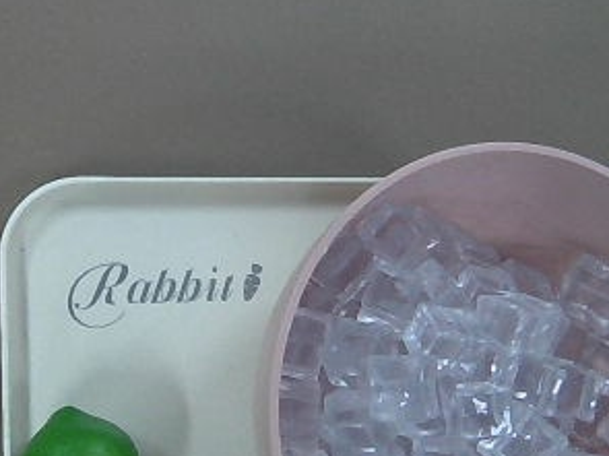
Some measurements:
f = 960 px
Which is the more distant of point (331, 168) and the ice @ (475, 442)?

point (331, 168)

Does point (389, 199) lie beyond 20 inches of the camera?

no

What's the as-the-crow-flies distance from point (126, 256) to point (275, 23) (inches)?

about 5.2 inches

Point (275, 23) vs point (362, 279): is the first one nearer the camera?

no

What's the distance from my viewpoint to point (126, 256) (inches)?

about 16.0 inches

